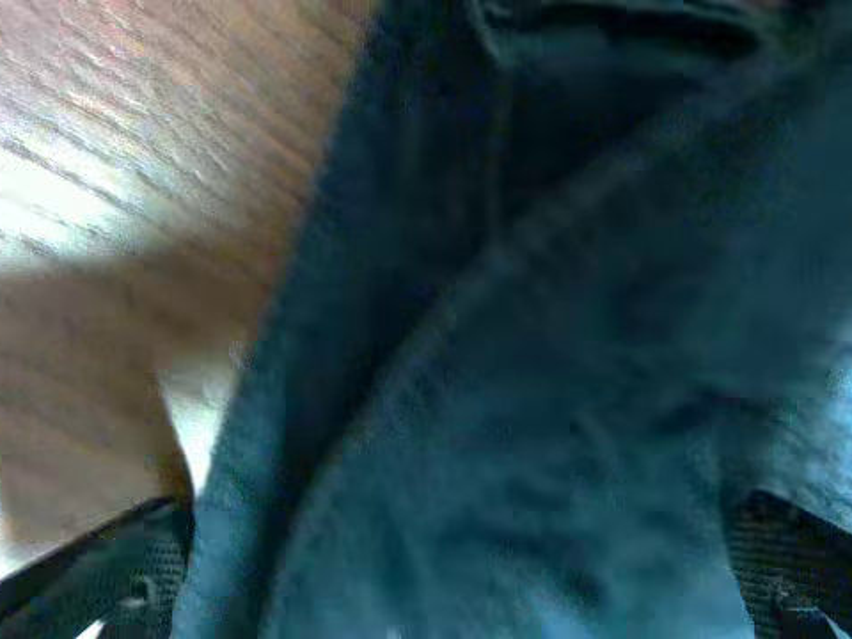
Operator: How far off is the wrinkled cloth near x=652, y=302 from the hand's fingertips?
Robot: 0.059 m.
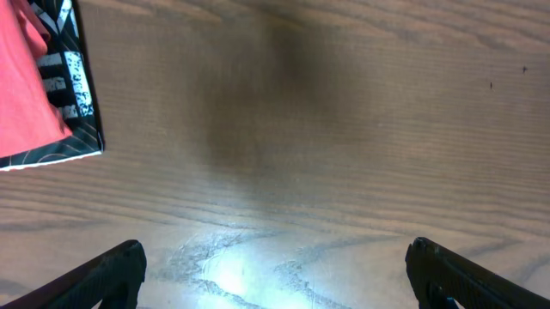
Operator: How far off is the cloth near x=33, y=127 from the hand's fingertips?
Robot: 0.200 m.
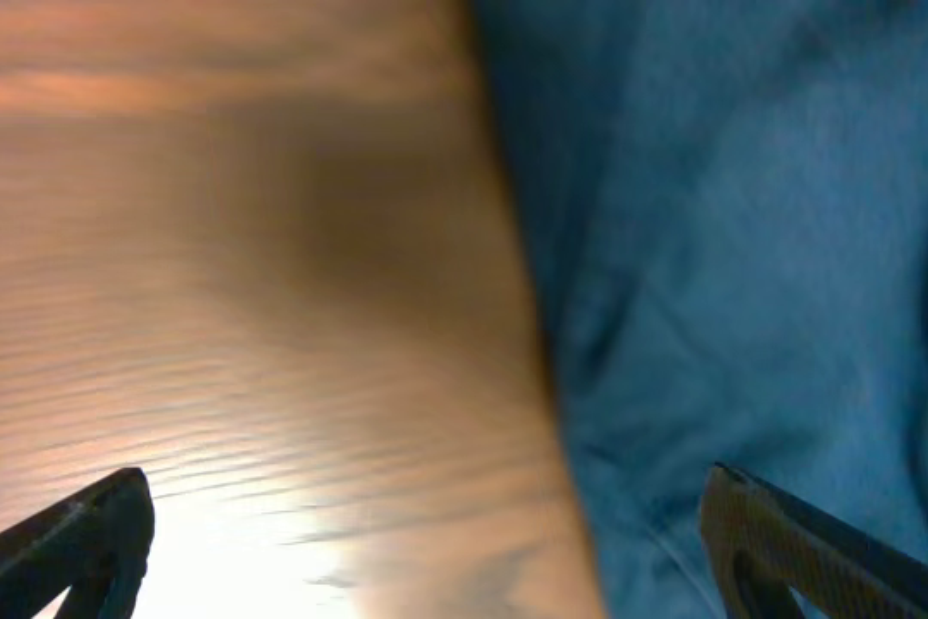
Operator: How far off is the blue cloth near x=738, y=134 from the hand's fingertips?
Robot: 0.215 m.
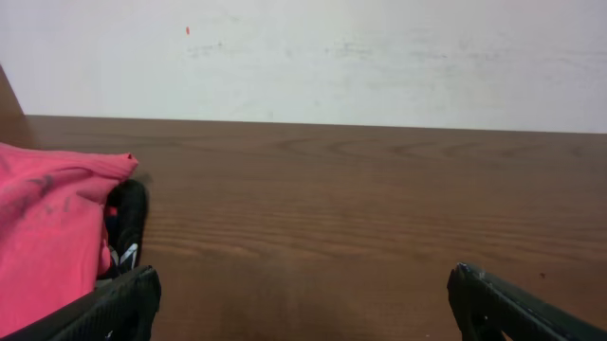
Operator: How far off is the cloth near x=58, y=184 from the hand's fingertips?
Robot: 0.307 m.
